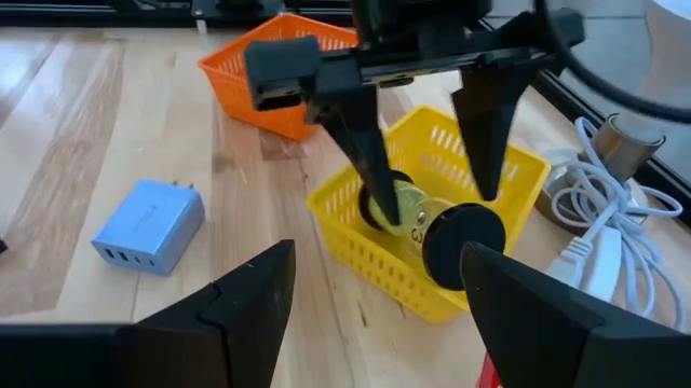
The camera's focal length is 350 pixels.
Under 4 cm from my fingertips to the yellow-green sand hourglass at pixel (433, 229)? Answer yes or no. no
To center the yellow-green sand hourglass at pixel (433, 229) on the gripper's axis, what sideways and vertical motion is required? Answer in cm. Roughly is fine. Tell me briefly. Go 3 cm right and 2 cm down.
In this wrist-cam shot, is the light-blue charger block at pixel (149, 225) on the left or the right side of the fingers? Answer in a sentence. Compared with the jaws, the light-blue charger block at pixel (149, 225) is off to the left.
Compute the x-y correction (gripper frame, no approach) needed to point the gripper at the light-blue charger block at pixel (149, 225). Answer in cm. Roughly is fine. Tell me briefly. Go 14 cm left and 4 cm down.
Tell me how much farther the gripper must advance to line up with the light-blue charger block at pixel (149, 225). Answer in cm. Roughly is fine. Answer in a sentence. Along where the gripper points, the separation between its tips and the light-blue charger block at pixel (149, 225) is 11 cm.
